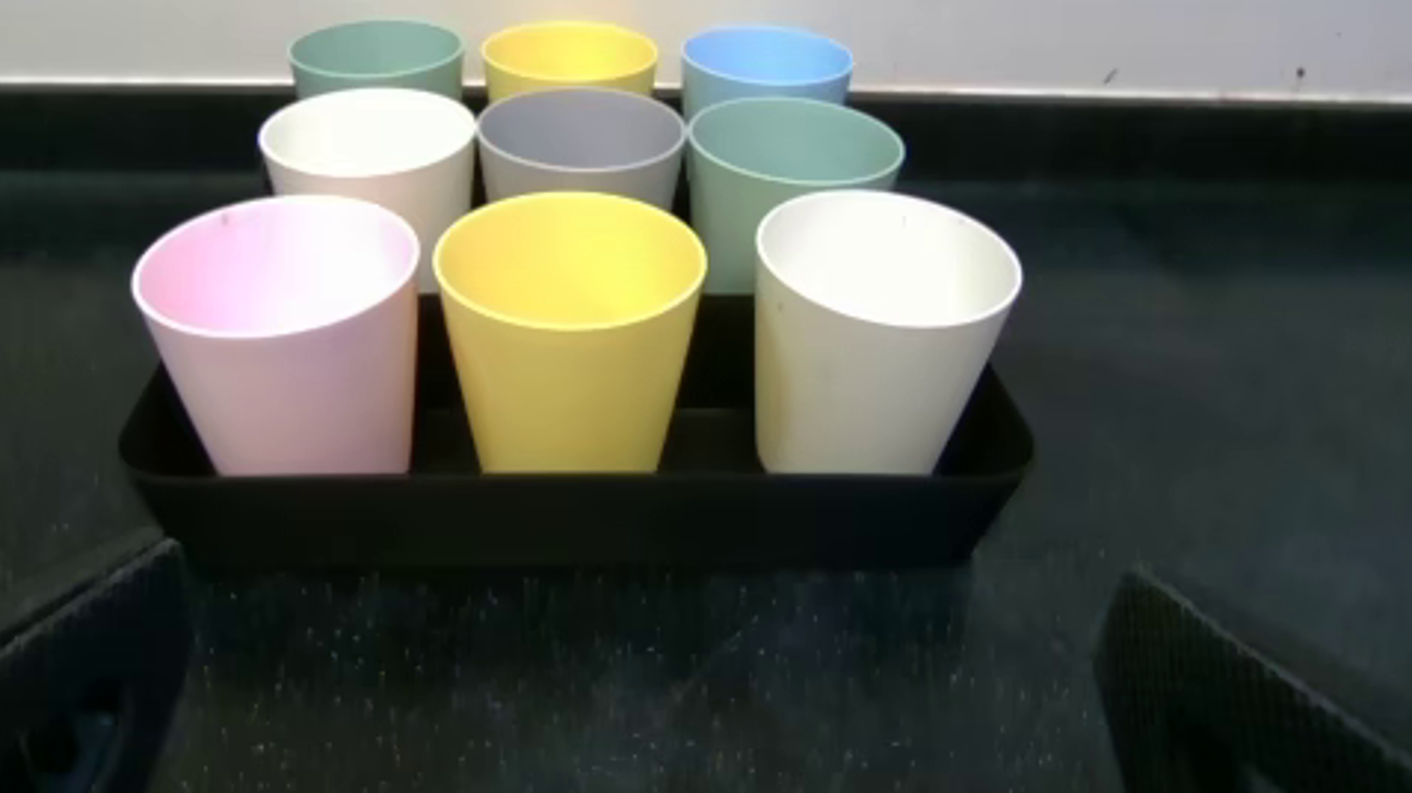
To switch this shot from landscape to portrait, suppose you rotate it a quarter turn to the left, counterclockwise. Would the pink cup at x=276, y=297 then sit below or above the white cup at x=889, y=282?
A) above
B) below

B

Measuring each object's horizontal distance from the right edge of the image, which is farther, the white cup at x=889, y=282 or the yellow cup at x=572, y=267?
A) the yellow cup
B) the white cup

A

